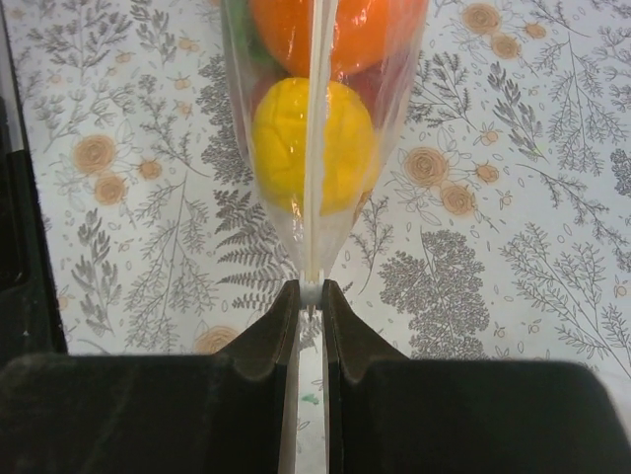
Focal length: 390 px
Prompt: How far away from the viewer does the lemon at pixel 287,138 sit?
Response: roughly 15.0 centimetres

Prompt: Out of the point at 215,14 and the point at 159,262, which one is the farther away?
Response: the point at 215,14

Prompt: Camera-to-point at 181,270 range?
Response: roughly 32.3 centimetres

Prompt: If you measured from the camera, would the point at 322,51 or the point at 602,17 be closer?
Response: the point at 322,51

